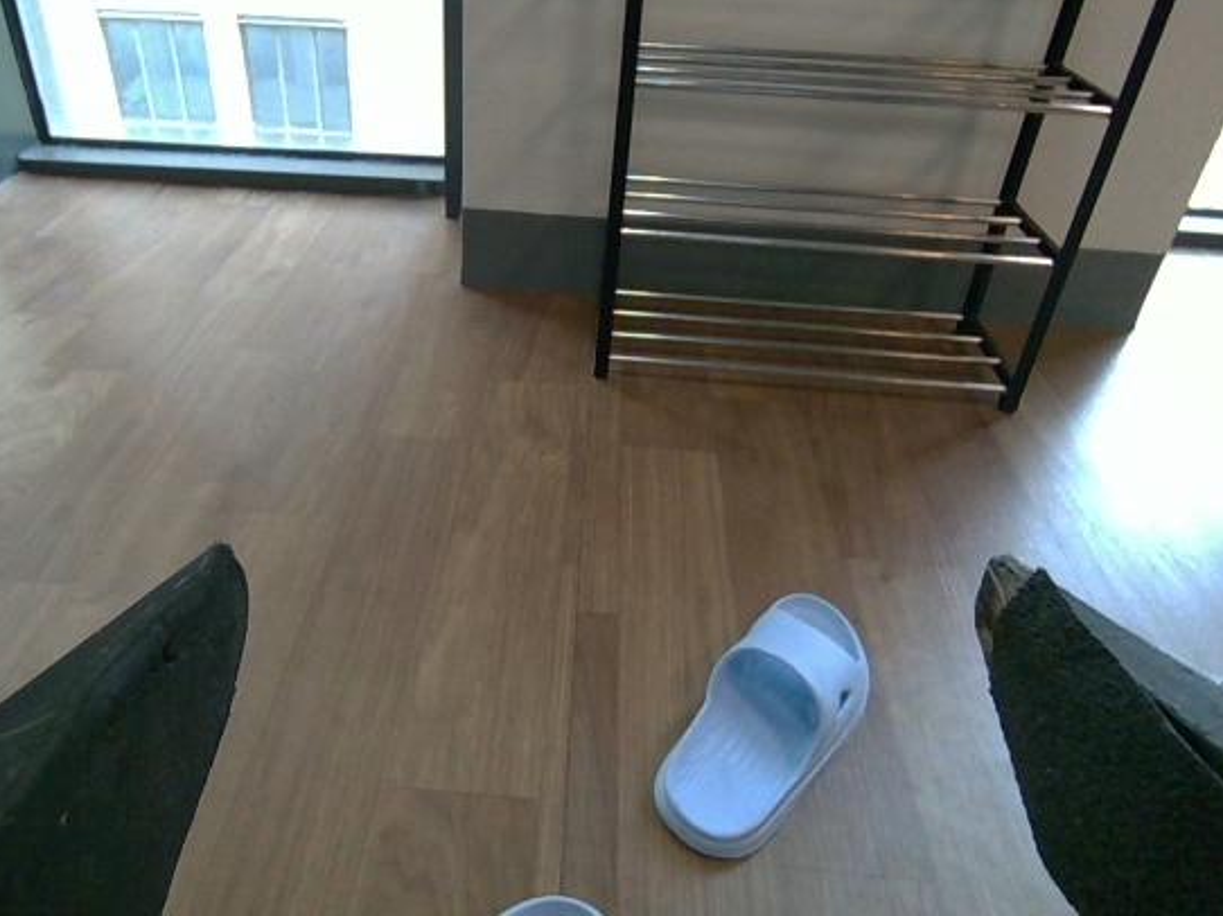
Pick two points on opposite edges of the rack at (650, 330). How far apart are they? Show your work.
Physical size ≈ 49.4 cm
Edges: (622, 82), (1125, 124)
Apparent size = √((1125 - 622)² + (124 - 82)²) = 505 px
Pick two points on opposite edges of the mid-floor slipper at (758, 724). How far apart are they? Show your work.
Physical size ≈ 9.4 cm
Edges: (709, 685), (818, 771)
Apparent size = √((818 - 709)² + (771 - 685)²) = 139 px
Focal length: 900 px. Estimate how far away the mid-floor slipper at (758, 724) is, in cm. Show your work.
Depth = focal length · physical size / apparent size = 900 · 9.4 / 139 = 60.9 cm
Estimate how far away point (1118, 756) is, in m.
0.077
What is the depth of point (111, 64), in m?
1.724
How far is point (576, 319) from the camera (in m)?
1.218
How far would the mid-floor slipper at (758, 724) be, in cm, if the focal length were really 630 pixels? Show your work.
Depth = focal length · physical size / apparent size = 630 · 9.4 / 139 = 42.6 cm
